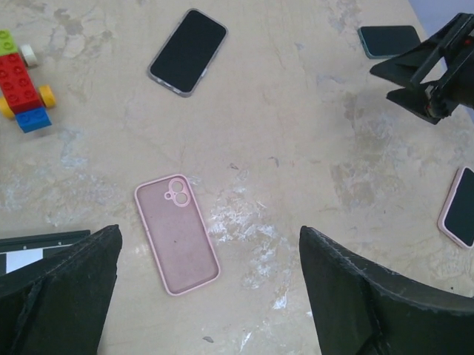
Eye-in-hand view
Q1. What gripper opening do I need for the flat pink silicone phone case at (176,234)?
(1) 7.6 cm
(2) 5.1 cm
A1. 1

